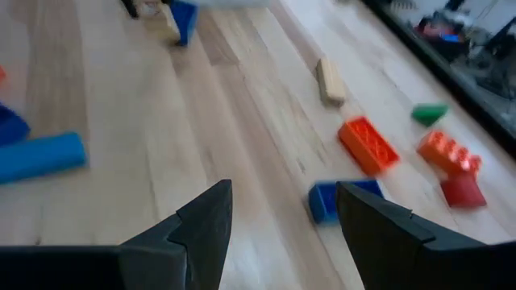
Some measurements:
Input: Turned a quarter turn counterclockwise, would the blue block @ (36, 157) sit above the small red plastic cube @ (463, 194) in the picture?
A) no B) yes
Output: A
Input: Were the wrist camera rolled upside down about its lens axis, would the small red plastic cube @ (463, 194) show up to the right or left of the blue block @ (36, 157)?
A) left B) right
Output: A
